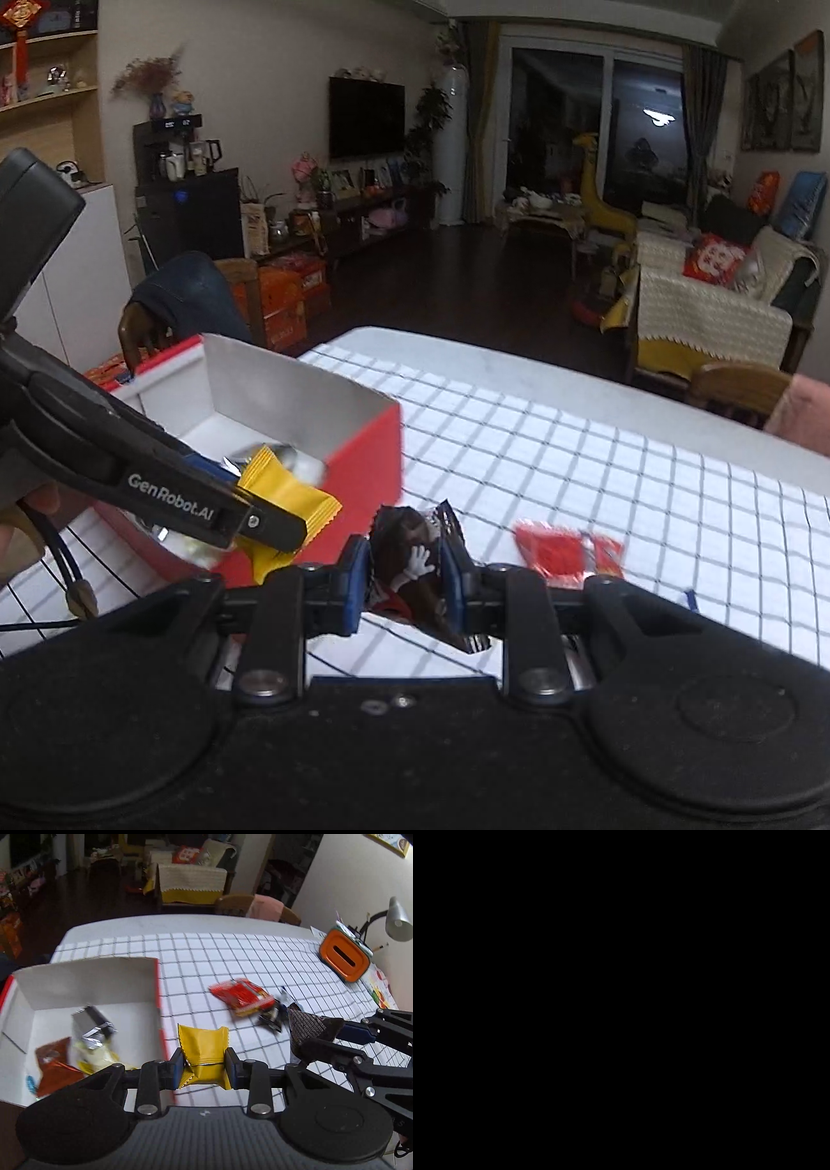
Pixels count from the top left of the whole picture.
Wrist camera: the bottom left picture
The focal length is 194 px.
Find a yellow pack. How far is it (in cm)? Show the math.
Location: (203, 1054)
Endpoints: (203, 1029), (205, 1084)
Apparent size = √((205 - 203)² + (1084 - 1029)²) = 55 px
Physical size ≈ 4.4 cm
Distance from the camera = focal length × physical size / apparent size = 194 × 4.4 / 55 = 15.5 cm
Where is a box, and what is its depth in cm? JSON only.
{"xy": [85, 987], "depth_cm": 28.5}
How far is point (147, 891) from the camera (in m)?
1.677
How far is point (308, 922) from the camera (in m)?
1.076
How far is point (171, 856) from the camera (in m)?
1.916
